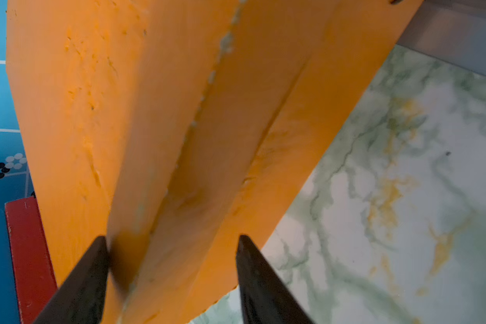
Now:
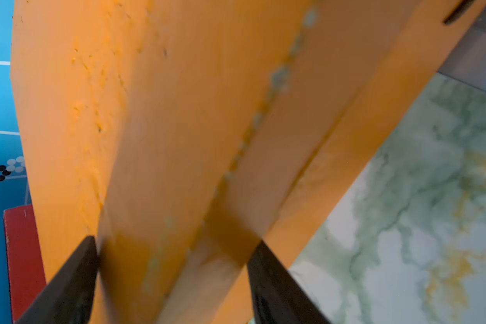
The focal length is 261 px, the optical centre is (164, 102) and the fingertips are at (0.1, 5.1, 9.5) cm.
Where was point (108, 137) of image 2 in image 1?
[100, 113]
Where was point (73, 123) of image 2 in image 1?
[68, 105]
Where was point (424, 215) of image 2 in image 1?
[363, 155]
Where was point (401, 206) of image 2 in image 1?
[347, 150]
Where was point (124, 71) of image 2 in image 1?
[112, 52]
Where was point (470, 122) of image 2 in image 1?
[393, 72]
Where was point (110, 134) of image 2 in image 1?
[101, 110]
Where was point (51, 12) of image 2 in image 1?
[41, 4]
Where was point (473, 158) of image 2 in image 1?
[396, 102]
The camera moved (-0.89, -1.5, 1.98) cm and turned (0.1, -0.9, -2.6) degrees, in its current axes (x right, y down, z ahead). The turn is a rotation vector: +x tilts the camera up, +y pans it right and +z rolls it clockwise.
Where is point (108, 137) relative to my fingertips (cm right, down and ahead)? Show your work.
In image 1: (100, 113)
Lens distortion: small, but non-square pixels can throw off triangulation
Depth by eye ≈ 9.0 cm
Right of the camera = (x - centre x) · depth / focal length = (108 - 164) · 9.0 / 261 = -1.9 cm
Down from the camera = (y - centre y) · depth / focal length = (137 - 102) · 9.0 / 261 = 1.2 cm
From the fingertips = (right, down, depth) - fingertips = (-1.9, 1.2, 9.0) - (0.1, 5.1, 9.5) = (-2.0, -3.9, -0.5) cm
Would the fingertips close on that exact spot? no
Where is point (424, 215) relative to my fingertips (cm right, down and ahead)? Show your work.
In image 1: (363, 155)
Lens distortion: small
Without the rotation = (363, 155) rotated by (-0.1, 0.9, 2.6) degrees = (367, 165)
Parallax in x = 367 - 424 = -57 px
Pixels from centre = 367 - 164 = 203 px
Depth = (focal length · move right - pixels from centre · move ahead) / parallax = (261 · (-0.89) - 203 · 1.98) / (-57) = (-232.29 - 401.94) / (-57) = -634.23 / (-57) = 11.1 cm
Right of the camera ≈ 11.1 cm
Down from the camera ≈ 4.5 cm
From the fingertips = (right, down, depth) - fingertips = (11.1, 4.5, 11.1) - (0.1, 5.1, 9.5) = (11.0, -0.6, 1.6) cm
Would the fingertips close on that exact spot? no
